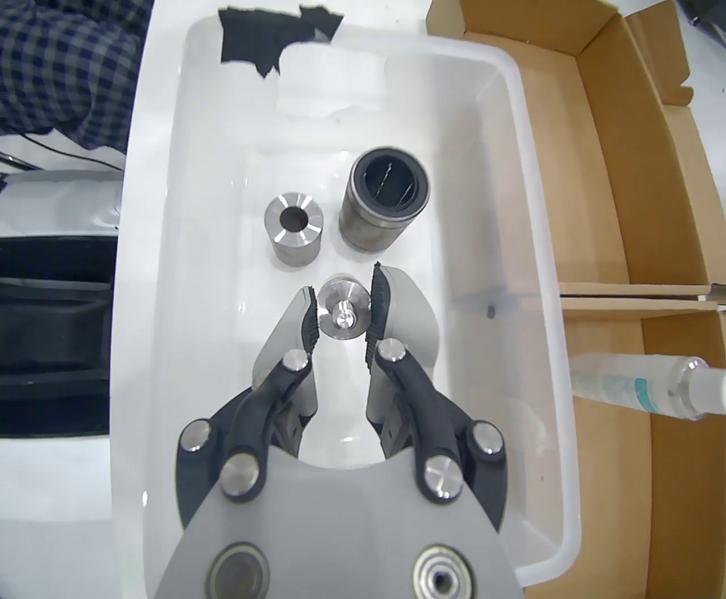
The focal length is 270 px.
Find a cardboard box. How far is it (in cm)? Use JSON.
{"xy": [633, 206], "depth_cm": 25.4}
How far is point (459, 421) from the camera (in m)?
0.074
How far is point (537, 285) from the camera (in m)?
0.140
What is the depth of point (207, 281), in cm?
17.1
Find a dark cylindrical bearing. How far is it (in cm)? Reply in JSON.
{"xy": [387, 192], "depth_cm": 19.2}
